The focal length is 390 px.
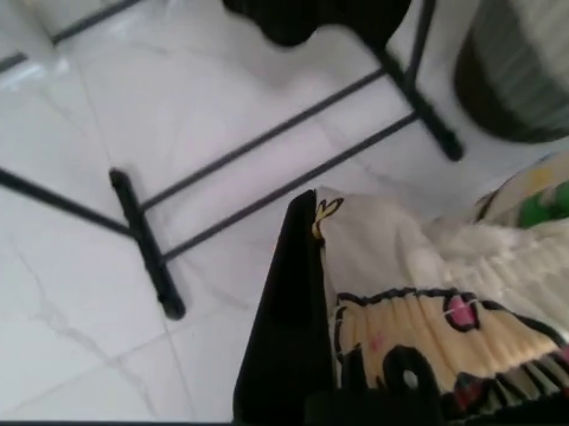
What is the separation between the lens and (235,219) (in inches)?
34.94

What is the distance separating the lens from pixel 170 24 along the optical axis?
108.2 centimetres

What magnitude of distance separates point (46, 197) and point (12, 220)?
0.509 meters

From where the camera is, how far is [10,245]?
0.964 metres

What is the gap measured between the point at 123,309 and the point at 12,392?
0.307 meters

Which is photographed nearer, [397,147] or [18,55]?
[397,147]

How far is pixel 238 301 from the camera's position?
0.837m

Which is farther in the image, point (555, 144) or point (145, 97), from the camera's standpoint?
point (145, 97)

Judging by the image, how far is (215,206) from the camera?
0.908 m

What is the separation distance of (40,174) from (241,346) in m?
0.698

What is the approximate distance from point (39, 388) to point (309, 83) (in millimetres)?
942

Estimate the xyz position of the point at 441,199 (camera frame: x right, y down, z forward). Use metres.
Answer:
(0.340, -0.029, 0.833)

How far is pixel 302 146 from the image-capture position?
91.5cm

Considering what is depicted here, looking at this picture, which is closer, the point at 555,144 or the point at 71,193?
the point at 555,144

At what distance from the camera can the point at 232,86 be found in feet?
3.253

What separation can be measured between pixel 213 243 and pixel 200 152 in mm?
235

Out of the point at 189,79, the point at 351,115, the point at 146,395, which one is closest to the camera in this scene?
the point at 146,395

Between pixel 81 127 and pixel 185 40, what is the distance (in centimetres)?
36.6

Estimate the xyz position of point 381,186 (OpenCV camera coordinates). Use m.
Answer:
(0.215, -0.059, 0.858)

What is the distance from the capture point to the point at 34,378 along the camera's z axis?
85.7 centimetres

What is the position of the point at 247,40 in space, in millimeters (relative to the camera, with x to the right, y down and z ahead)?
(-98, -458, 1025)

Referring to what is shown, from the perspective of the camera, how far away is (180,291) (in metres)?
0.862

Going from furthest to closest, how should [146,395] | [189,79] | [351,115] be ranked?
[189,79] > [351,115] > [146,395]
